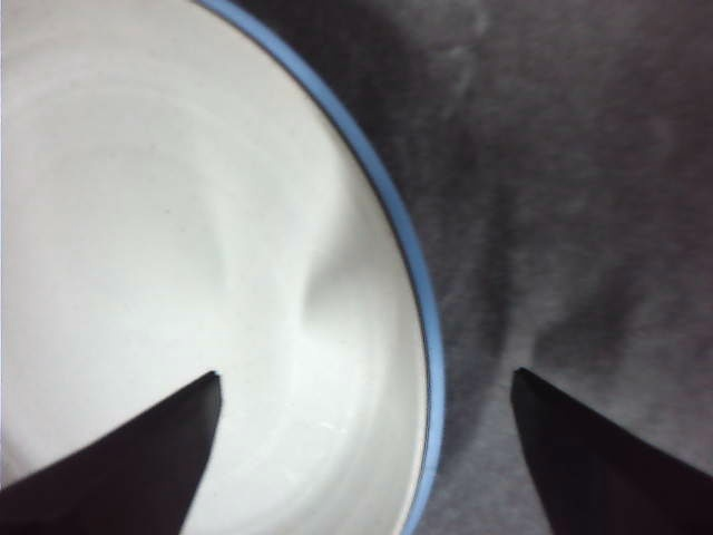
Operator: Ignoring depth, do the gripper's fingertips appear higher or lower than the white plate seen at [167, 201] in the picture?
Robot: Lower
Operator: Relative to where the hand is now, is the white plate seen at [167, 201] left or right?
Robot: Left
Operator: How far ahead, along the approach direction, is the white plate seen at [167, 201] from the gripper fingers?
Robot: Roughly 1.9 in
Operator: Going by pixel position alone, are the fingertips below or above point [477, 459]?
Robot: Above
